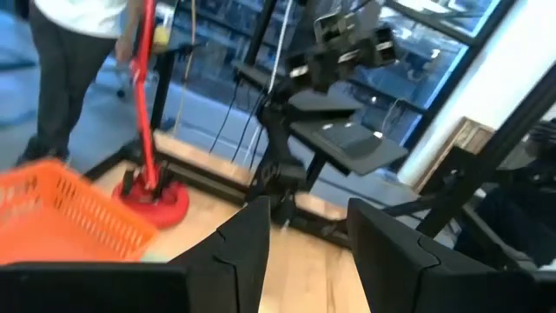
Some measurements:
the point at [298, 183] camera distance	0.6 meters
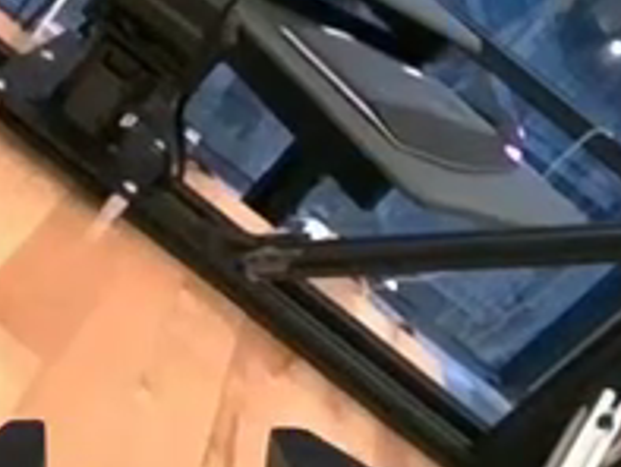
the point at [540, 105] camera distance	3.3 meters
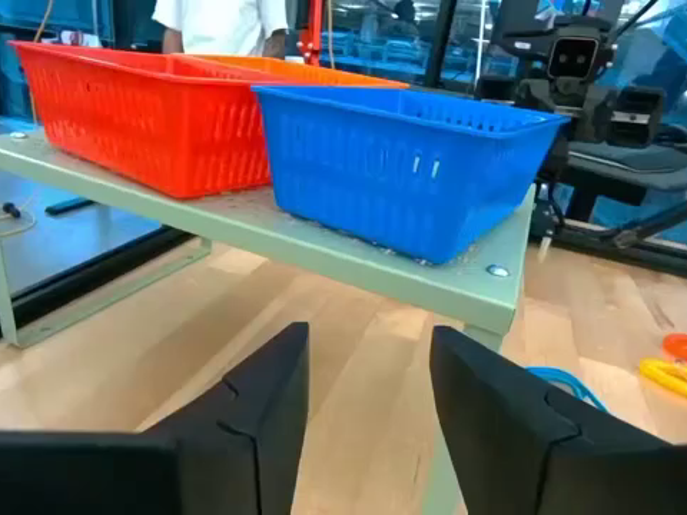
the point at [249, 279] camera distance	0.5 meters
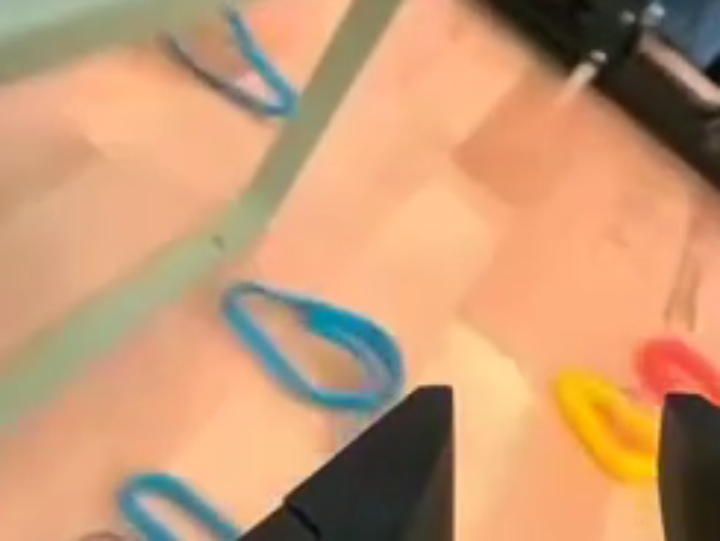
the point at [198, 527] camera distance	0.3 meters
